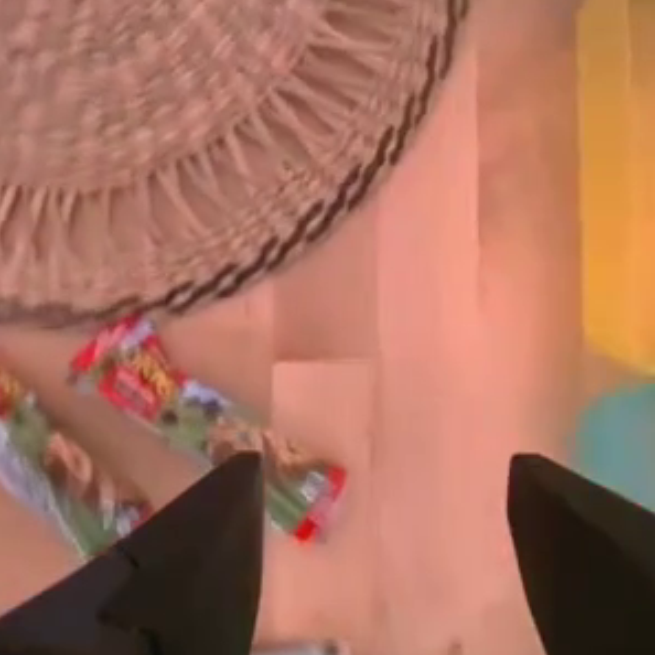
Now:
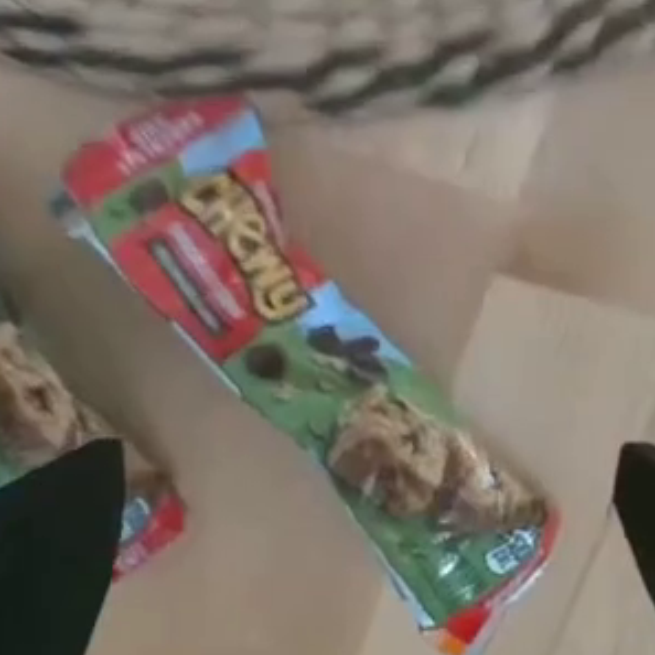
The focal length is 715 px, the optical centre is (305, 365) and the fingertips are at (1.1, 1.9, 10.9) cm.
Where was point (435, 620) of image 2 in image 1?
[286, 530]
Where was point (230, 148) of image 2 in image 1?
[139, 336]
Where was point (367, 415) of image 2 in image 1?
[218, 431]
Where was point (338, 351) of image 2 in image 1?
[200, 406]
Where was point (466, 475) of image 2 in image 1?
[276, 450]
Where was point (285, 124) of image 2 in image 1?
[162, 322]
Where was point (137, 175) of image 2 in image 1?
[101, 356]
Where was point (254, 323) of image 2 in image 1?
[160, 402]
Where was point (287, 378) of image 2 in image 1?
[179, 422]
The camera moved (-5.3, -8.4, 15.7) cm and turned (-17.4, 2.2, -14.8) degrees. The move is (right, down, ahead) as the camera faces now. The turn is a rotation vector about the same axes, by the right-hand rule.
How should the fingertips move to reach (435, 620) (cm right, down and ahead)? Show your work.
Match in image 1: (286, 530)
Lens distortion: small
Without the rotation = (286, 530) rotated by (17.4, -2.2, 14.8) degrees = (246, 299)
Parallax in y = 299 - 620 = -321 px
Pixels from centre = 299 - 365 = -66 px
Depth = (focal length * move down - pixels from centre * move ahead) / parallax = (715 * (-8.4) - (-66) * 15.7) / (-321) = (-6006 - (-1036.2)) / (-321) = -4969.8 / (-321) = 15.5 cm
Right of the camera = (x - centre x) * depth / focal length = (435 - 305) * 15.5 / 715 = 2.8 cm
Down from the camera = (y - centre y) * depth / focal length = (620 - 365) * 15.5 / 715 = 5.5 cm
Offset = (right, down, depth) - fingertips = (2.8, 5.5, 15.5) - (1.1, 1.9, 10.9) = (1.7, 3.6, 4.6) cm
If I closed now, would that point be between the fingertips? no
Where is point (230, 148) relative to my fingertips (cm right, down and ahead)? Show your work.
Match in image 1: (139, 336)
Lens distortion: small
Without the rotation = (139, 336) rotated by (17.4, -2.2, 14.8) degrees = (141, 59)
Parallax in x = 141 - 230 = -89 px
Pixels from centre = 141 - 305 = -164 px
Depth = (focal length * move right - pixels from centre * move ahead) / parallax = (715 * (-5.3) - (-164) * 15.7) / (-89) = (-3789.5 - (-2574.8)) / (-89) = -1214.7 / (-89) = 13.6 cm
Right of the camera = (x - centre x) * depth / focal length = (230 - 305) * 13.6 / 715 = -1.4 cm
Down from the camera = (y - centre y) * depth / focal length = (148 - 365) * 13.6 / 715 = -4.1 cm
Offset = (right, down, depth) - fingertips = (-1.4, -4.1, 13.6) - (1.1, 1.9, 10.9) = (-2.5, -6.0, 2.7) cm
If I closed now, would that point be between the fingertips? no
